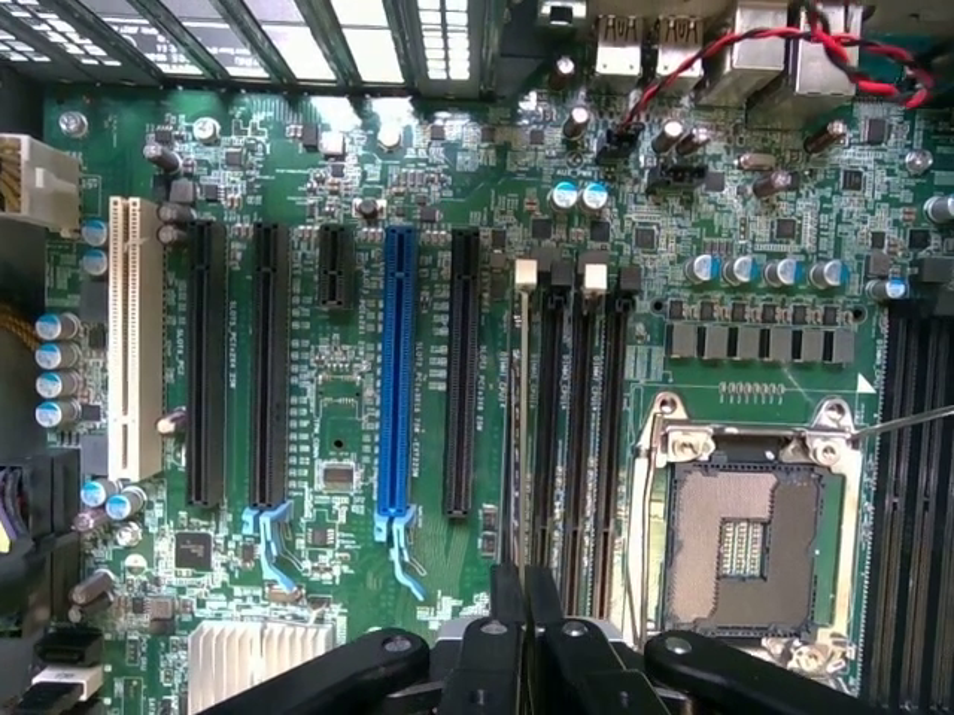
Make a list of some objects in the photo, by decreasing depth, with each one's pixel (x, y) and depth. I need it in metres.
1. black expansion slot: [270, 319], 0.187 m
2. black expansion slot: [464, 325], 0.187 m
3. cylindrical capacitor: [121, 507], 0.186 m
4. cylindrical capacitor: [94, 493], 0.186 m
5. cylindrical capacitor: [823, 274], 0.185 m
6. cylindrical capacitor: [783, 273], 0.184 m
7. black expansion slot: [207, 282], 0.184 m
8. cylindrical capacitor: [51, 414], 0.183 m
9. cylindrical capacitor: [49, 385], 0.183 m
10. cylindrical capacitor: [49, 356], 0.182 m
11. cylindrical capacitor: [562, 198], 0.182 m
12. cylindrical capacitor: [49, 326], 0.182 m
13. cylindrical capacitor: [774, 182], 0.180 m
14. cylindrical capacitor: [161, 157], 0.179 m
15. cylindrical capacitor: [695, 139], 0.178 m
16. cylindrical capacitor: [671, 131], 0.177 m
17. cylindrical capacitor: [832, 133], 0.177 m
18. cylindrical capacitor: [577, 121], 0.177 m
19. beige PCI slot: [136, 261], 0.174 m
20. white plastic connector: [39, 183], 0.167 m

